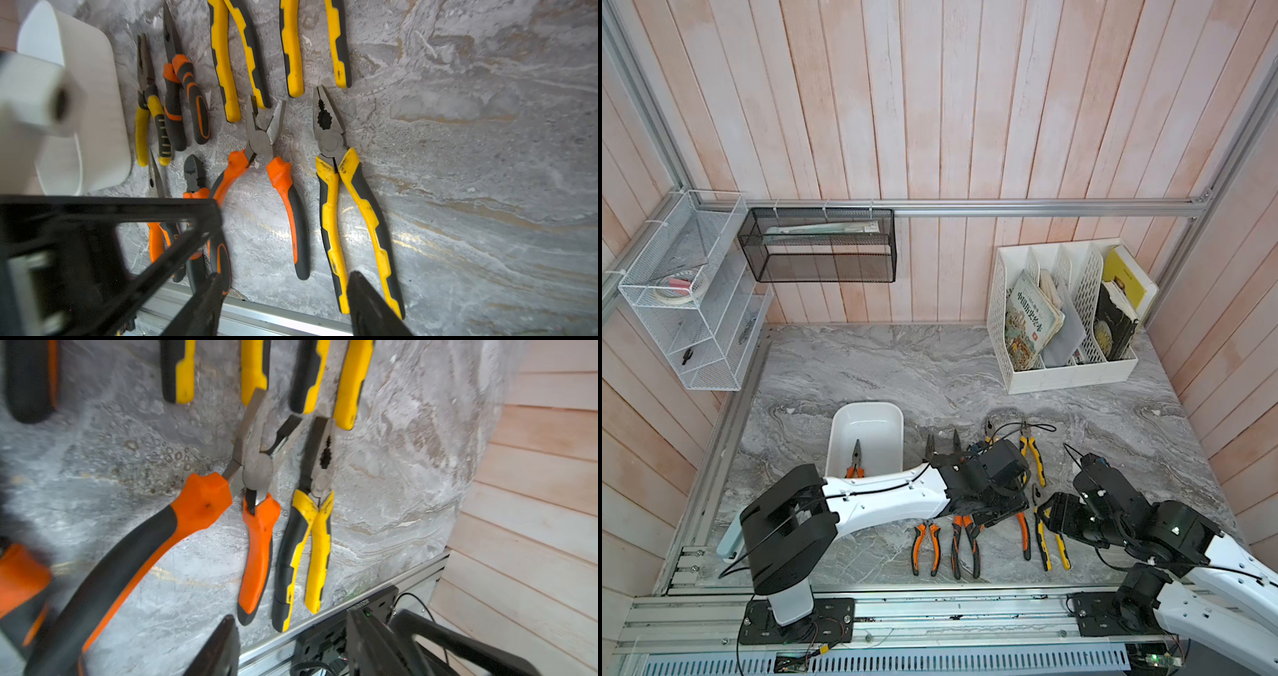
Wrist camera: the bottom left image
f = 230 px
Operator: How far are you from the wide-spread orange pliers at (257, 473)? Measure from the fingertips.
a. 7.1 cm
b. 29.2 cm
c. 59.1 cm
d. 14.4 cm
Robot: a
